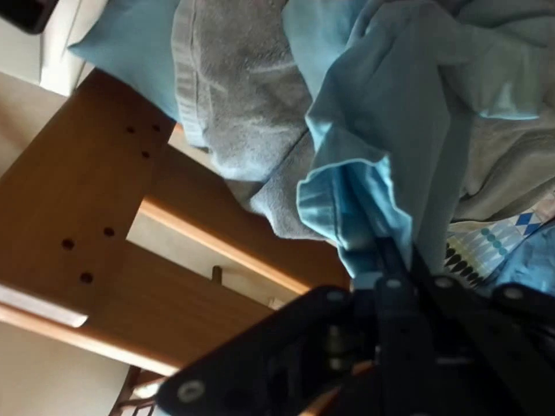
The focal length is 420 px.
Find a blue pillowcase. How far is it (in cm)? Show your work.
Position in the image: (125, 44)
Opposite edges: (85, 59), (173, 60)
Apparent size = √((173 - 85)² + (60 - 59)²) = 88 px
True size ≈ 10.2 cm
Distance from the camera = focal length · true size / apparent size = 420 · 10.2 / 88 = 48.7 cm
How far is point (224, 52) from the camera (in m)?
0.42
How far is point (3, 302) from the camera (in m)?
0.42
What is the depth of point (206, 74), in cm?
44.0
